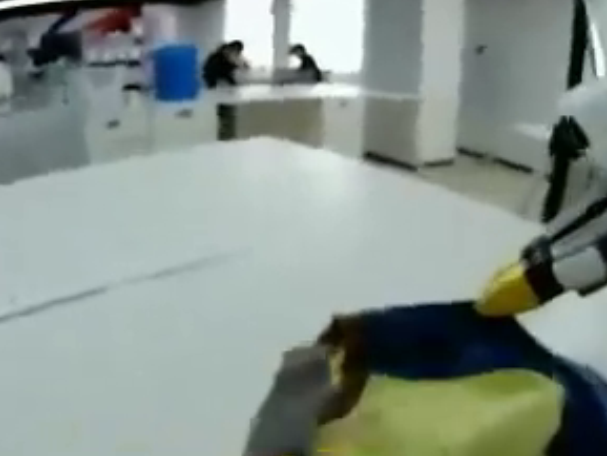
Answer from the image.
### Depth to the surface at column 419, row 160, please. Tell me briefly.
Looks like 406.7 centimeters.

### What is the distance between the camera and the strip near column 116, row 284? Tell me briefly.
Depth: 42.1 centimeters.

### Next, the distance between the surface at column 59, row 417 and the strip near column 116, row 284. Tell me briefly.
Roughly 18.7 centimeters.

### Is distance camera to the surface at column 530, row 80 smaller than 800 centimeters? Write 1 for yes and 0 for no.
1

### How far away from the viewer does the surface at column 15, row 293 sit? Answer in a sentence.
I'd say 39.3 centimeters.

